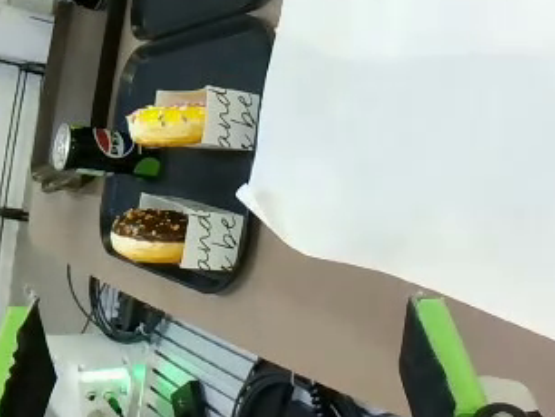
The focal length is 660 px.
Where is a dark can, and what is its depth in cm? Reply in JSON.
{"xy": [82, 149], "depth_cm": 67.8}
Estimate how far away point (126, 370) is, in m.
1.010
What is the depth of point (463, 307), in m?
0.364
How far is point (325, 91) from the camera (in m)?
0.465
